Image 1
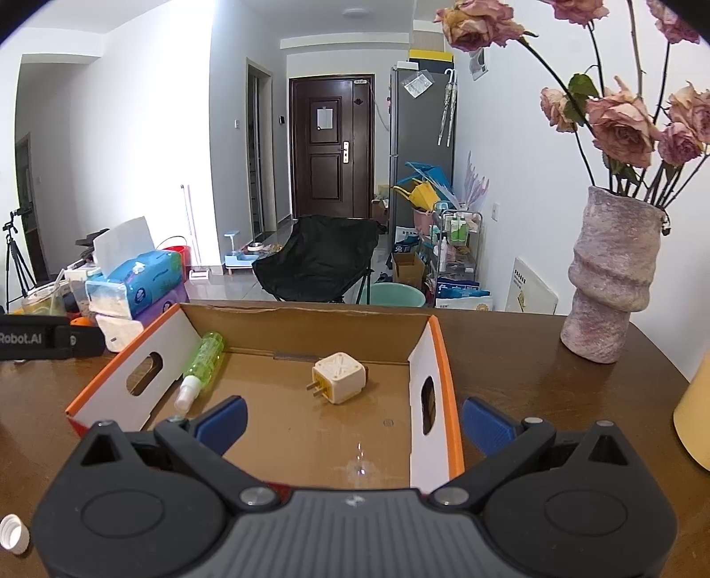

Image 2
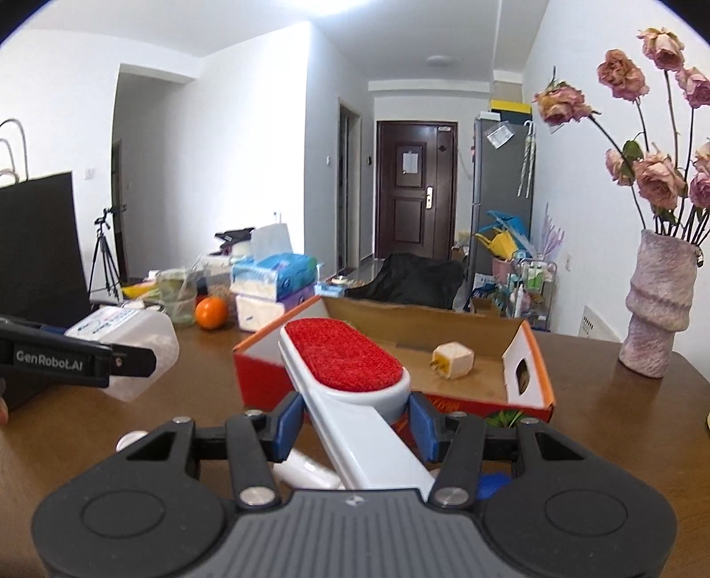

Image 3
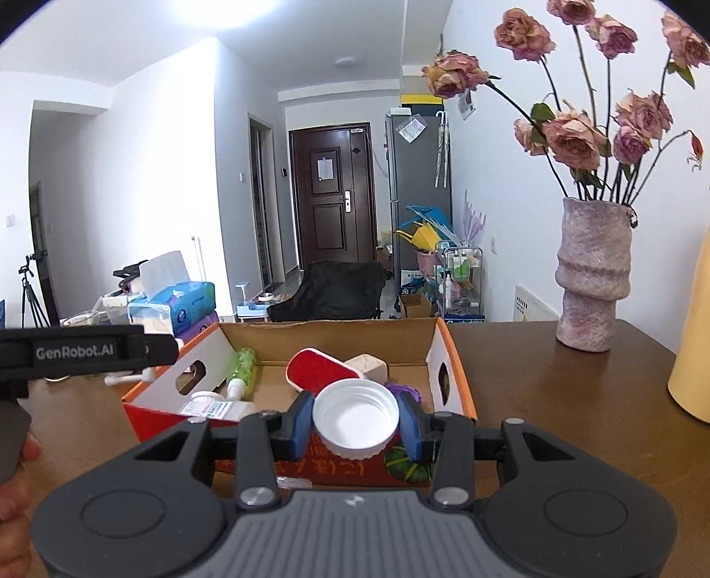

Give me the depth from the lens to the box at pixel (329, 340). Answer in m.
The box at pixel (329, 340) is at a depth of 0.46 m.

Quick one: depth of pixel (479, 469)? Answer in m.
The estimated depth of pixel (479, 469) from the camera is 0.26 m.

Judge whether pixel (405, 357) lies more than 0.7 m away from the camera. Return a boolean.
false

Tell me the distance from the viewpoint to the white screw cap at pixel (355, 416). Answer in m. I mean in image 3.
The depth of the white screw cap at pixel (355, 416) is 0.13 m.

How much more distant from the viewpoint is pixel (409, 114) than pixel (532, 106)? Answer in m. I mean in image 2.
The camera's distance to pixel (409, 114) is greater than its distance to pixel (532, 106) by 1.76 m.

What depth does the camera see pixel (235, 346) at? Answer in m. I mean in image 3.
The depth of pixel (235, 346) is 0.48 m.

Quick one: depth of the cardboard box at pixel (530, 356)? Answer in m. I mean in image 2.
Relative to the camera, the cardboard box at pixel (530, 356) sits at a depth of 0.36 m.

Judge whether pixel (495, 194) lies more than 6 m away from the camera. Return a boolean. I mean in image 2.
false

